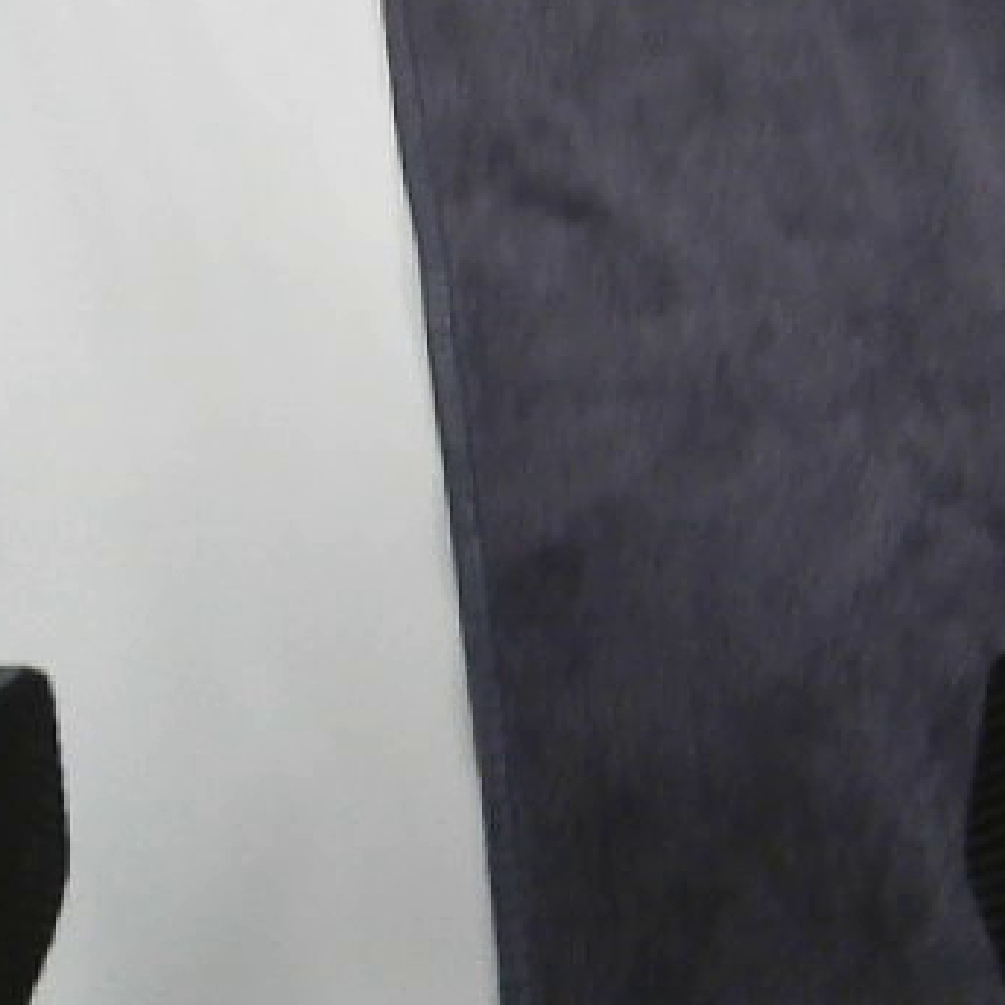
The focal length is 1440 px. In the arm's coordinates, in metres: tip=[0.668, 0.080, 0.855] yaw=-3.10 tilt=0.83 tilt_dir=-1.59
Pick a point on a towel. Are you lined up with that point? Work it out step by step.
Towel: pixel (904, 334)
Where the gripper would land if lowered straight down: (441, 934)
Error right in the picture ≈ 0.090 m
Error up in the picture ≈ 0.114 m
Picture right, in the arm's axes = (cos(yaw), sin(yaw)) = (cos(-3.10), sin(-3.10)) = (-0.999, -0.042)
Picture up, in the arm's axes = (-sin(yaw), cos(yaw)) = (0.042, -0.999)
Move = error right · picture right + error up · picture up = 0.090 · (-0.999, -0.042) + 0.114 · (0.042, -0.999) = (-0.085, -0.118) m
Goal = tip + move = (0.668, 0.080) + (-0.085, -0.118) = (0.583, -0.038) m
Length of the move = √((-0.085)² + (-0.118)²) = 0.145 m
Lined up (within 0.02 m)? 0.145 ≥ 0.02, so no
